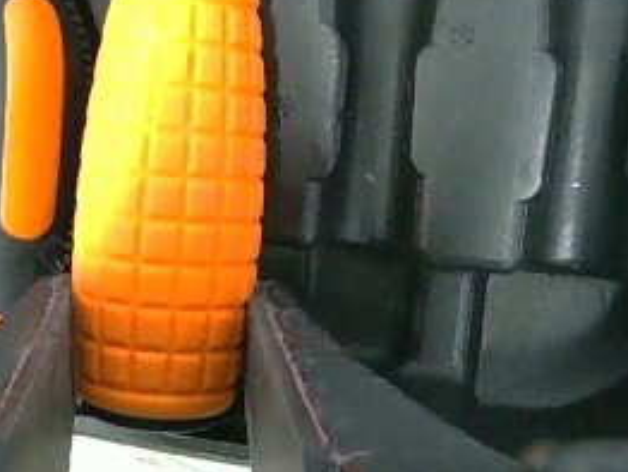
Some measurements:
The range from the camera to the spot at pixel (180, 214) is 12.9 cm.
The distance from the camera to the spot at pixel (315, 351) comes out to 11.1 cm.
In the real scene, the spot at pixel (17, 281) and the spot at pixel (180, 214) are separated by 3.9 cm, point to point.
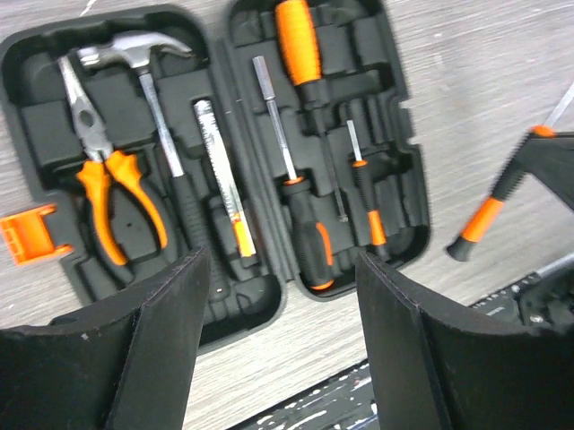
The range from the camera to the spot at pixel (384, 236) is 32.3 cm.
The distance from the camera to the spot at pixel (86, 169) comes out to 24.4 cm.
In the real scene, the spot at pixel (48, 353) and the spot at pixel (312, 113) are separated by 26.8 cm, point to point.
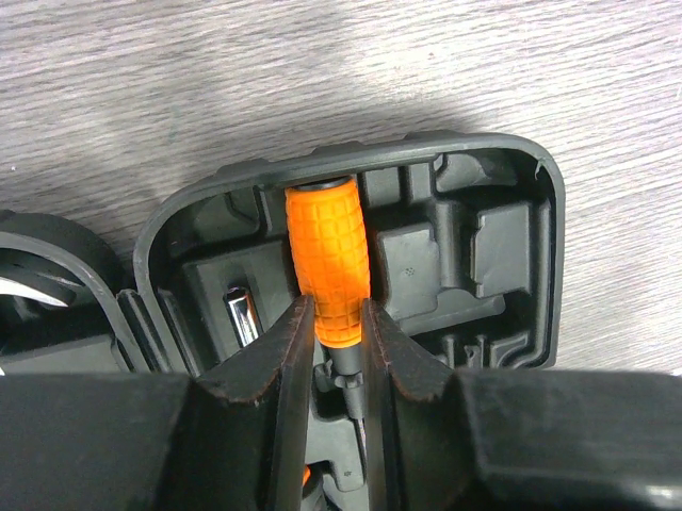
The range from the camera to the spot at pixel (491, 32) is 14.4 cm.
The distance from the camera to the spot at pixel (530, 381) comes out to 3.5 cm.
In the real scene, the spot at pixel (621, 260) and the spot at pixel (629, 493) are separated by 21.2 cm, point to point.
